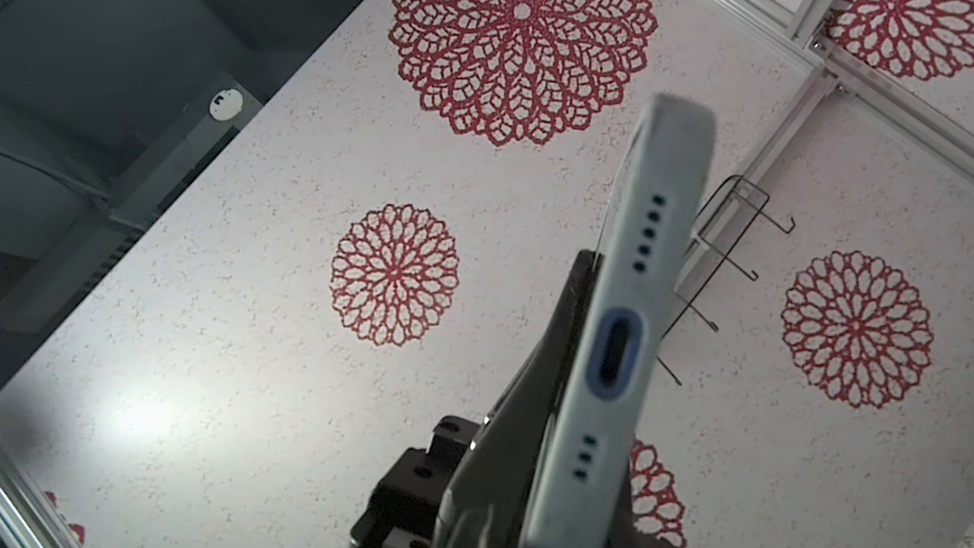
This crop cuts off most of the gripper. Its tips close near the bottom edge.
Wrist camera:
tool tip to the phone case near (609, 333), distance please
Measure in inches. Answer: 1.5 inches in a straight line.
